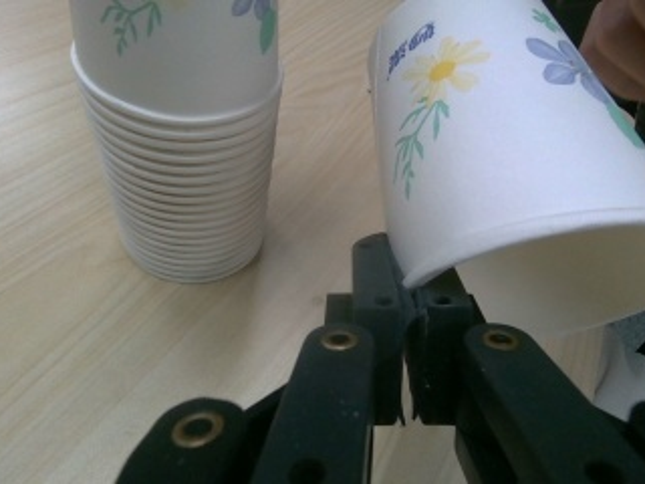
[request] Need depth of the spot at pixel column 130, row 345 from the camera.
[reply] Depth: 19.9 centimeters.
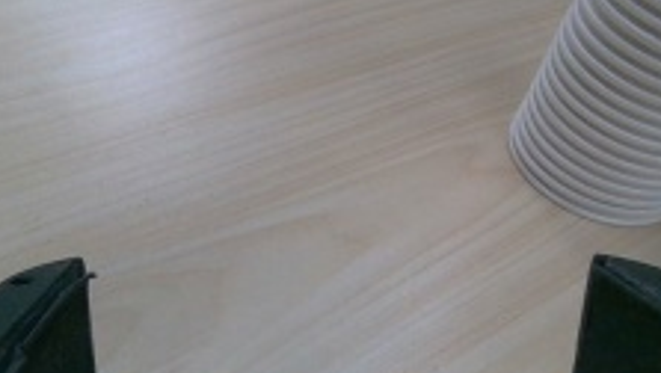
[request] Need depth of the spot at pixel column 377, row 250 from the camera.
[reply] Depth: 22.8 centimeters.
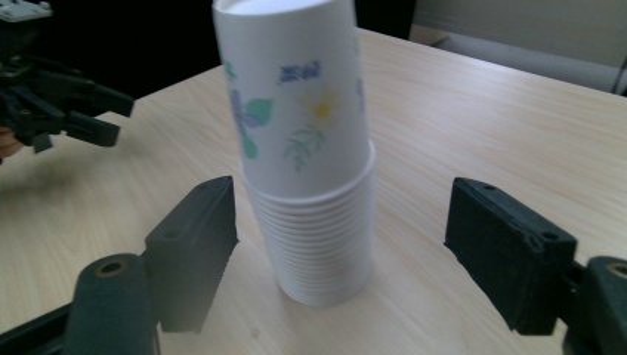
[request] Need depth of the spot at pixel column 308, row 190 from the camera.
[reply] Depth: 14.9 centimeters.
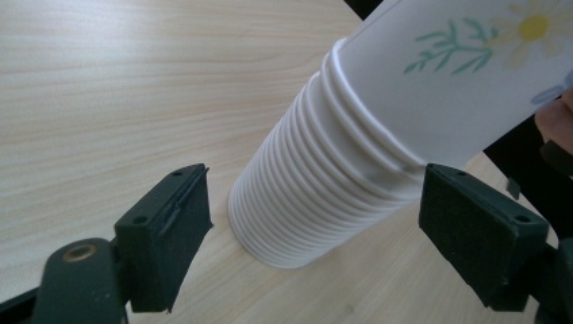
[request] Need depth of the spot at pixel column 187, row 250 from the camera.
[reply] Depth: 8.1 centimeters.
